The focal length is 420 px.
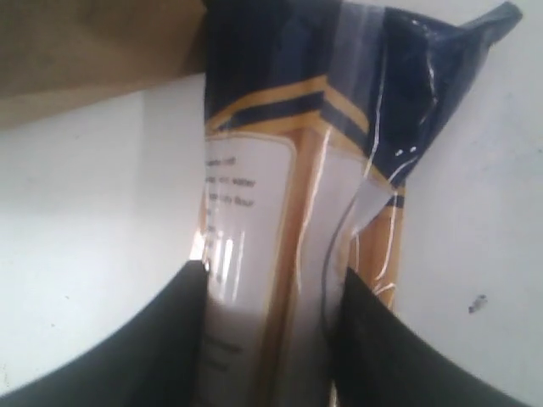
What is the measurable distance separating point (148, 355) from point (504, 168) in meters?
0.11

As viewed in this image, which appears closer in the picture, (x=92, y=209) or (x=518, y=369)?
(x=518, y=369)

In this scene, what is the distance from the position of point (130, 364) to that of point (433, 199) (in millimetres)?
94

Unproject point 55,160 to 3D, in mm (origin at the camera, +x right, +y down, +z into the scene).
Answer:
(-72, -8, 142)

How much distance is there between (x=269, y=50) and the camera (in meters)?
0.09

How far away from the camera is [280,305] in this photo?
87mm

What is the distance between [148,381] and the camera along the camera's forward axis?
6.4 centimetres

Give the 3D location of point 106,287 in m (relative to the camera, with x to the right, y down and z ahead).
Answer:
(-0.053, 0.033, 0.137)

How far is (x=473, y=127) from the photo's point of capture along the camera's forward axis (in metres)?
0.12

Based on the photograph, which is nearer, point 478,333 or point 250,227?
point 250,227

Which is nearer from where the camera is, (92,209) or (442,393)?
(442,393)

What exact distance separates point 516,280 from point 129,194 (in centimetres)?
12.0

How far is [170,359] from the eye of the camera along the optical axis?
76mm

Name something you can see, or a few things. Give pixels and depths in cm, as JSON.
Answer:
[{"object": "noodle packet", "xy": [281, 170], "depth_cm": 8.7}]

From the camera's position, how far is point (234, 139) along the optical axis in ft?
0.30

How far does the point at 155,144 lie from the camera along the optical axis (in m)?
0.14

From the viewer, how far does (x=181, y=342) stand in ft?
0.27
